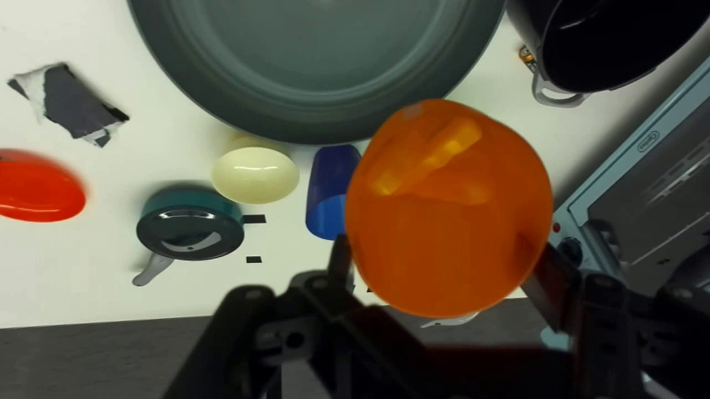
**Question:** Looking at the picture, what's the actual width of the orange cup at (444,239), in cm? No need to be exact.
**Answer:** about 7 centimetres

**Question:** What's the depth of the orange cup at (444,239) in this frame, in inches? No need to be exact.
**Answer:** about 6 inches

